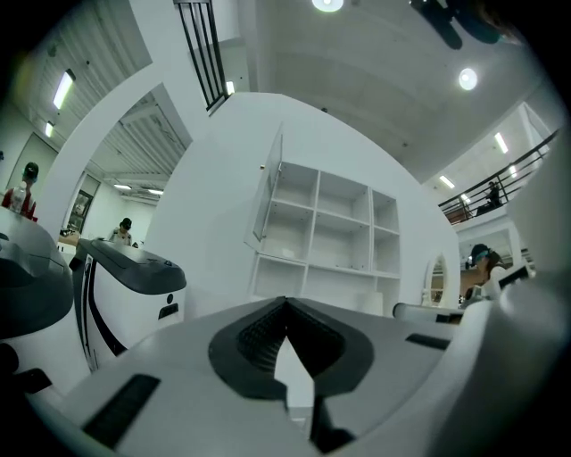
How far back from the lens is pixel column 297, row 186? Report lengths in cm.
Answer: 111 cm.
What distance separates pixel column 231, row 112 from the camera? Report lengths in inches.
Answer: 58 in.
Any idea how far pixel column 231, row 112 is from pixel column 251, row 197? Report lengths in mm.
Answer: 1509 mm.
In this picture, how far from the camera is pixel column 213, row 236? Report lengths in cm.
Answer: 98 cm.
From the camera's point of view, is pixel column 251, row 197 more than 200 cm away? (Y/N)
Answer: N.
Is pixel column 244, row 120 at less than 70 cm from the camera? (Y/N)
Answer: N.
